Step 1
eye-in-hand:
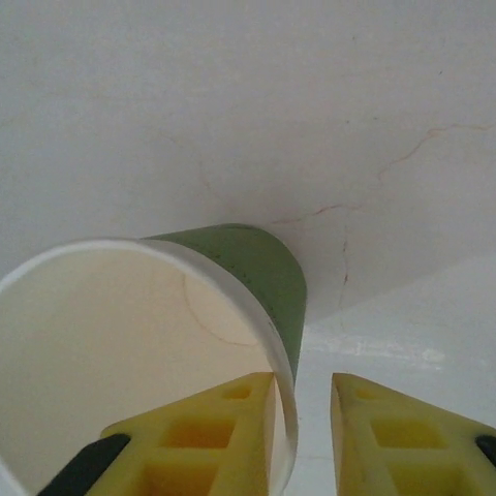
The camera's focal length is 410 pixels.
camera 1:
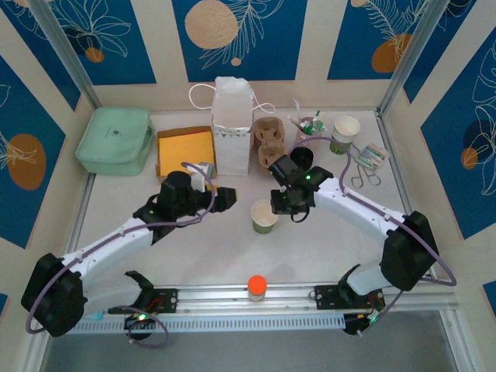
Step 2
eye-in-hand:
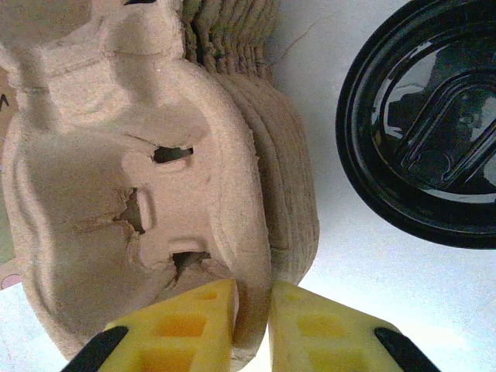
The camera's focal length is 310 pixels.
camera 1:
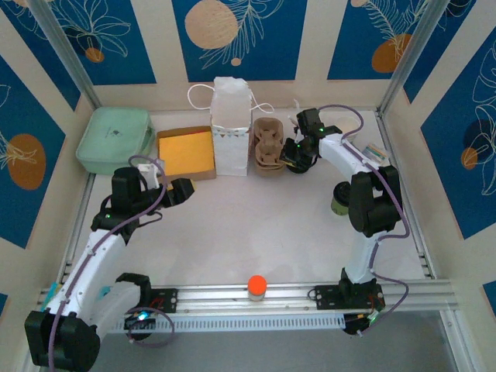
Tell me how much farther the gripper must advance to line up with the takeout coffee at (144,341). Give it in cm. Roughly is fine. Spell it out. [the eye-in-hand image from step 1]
six centimetres

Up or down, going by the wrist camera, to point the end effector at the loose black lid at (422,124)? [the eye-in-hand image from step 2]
up

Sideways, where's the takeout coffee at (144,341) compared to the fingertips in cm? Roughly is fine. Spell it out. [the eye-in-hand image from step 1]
left: six centimetres

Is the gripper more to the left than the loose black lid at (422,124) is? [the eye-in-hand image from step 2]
yes

